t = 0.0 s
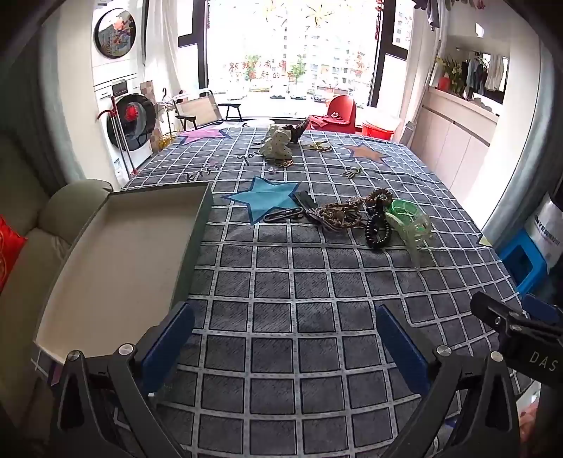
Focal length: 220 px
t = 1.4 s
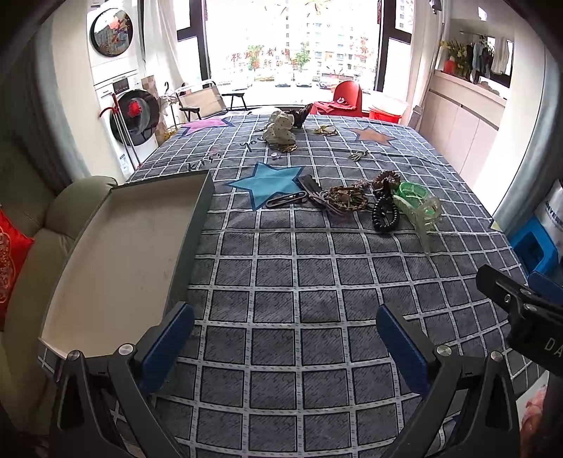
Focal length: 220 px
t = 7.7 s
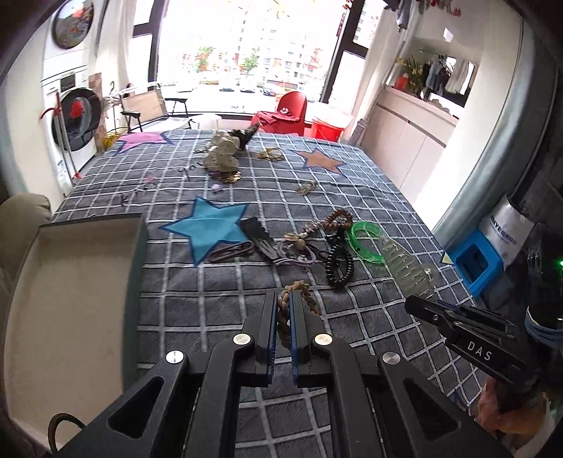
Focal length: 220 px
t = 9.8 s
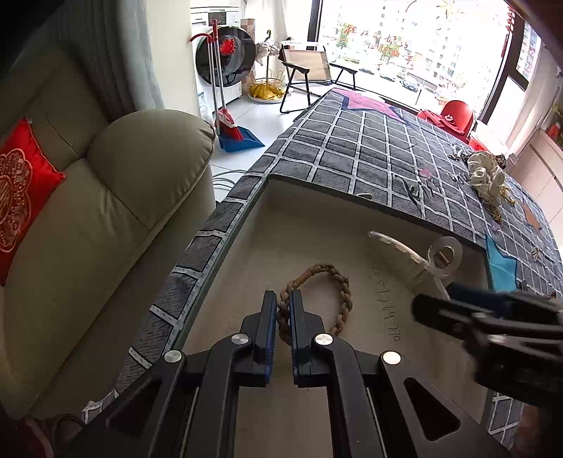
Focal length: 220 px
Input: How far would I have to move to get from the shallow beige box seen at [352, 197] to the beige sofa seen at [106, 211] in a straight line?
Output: 379 mm
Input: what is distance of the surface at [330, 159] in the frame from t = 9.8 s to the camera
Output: 233 mm
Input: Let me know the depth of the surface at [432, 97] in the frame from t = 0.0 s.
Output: 1342 mm
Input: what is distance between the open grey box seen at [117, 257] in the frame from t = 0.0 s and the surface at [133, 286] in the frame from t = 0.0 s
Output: 69 mm
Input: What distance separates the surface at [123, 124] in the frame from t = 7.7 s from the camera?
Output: 1387 mm
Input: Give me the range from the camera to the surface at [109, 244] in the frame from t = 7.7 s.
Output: 216 mm
